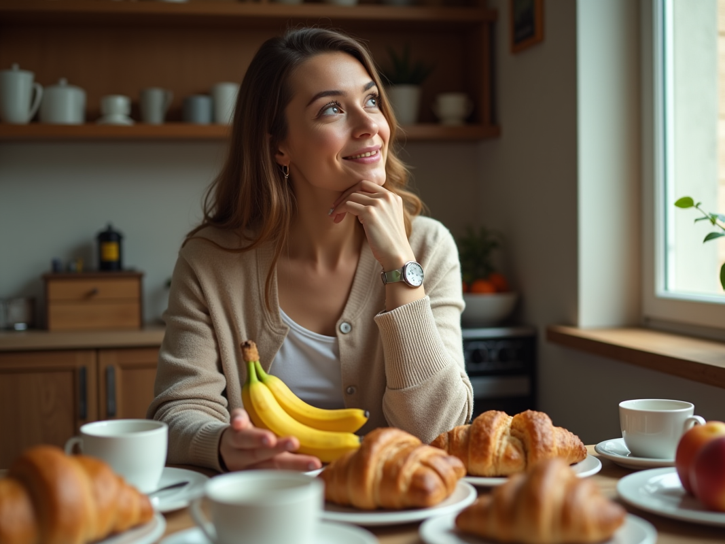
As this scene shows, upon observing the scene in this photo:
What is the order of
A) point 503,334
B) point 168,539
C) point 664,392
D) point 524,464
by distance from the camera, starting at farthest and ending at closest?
point 503,334, point 664,392, point 524,464, point 168,539

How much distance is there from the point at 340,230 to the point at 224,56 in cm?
171

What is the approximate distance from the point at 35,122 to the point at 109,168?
1.11 ft

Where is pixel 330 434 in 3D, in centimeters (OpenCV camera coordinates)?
(-4, 23, 107)

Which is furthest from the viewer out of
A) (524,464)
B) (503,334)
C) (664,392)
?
(503,334)

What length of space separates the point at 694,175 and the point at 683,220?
14cm

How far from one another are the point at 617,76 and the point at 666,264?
0.62 meters

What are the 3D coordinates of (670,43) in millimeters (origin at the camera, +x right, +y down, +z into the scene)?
(948, -703, 2351)

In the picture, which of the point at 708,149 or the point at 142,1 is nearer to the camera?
the point at 708,149

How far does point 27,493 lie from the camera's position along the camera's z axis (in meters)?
0.66

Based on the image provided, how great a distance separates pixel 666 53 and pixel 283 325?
1.56m

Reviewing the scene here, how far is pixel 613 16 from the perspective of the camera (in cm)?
245

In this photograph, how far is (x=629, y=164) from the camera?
2479 mm

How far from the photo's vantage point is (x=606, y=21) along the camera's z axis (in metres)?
2.46

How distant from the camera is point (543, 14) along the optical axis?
2.68 m

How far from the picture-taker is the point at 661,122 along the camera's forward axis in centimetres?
239

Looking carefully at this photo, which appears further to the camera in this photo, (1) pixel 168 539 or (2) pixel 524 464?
(2) pixel 524 464

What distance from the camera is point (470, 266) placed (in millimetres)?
2965

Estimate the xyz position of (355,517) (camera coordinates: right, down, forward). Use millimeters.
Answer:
(-7, 249, 774)

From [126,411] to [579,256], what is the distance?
166 centimetres

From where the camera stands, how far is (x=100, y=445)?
2.62 ft

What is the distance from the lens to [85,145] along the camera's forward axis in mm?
3146

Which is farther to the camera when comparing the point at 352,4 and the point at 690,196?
the point at 352,4
